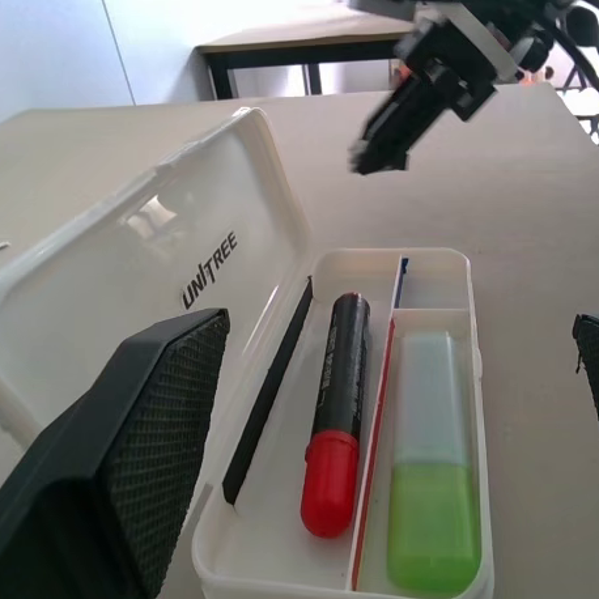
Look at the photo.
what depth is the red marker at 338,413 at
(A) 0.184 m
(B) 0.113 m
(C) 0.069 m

A

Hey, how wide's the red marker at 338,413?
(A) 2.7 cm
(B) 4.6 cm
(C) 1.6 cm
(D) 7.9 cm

C

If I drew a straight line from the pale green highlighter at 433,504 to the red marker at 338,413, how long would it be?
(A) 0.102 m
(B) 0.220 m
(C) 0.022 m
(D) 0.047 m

D

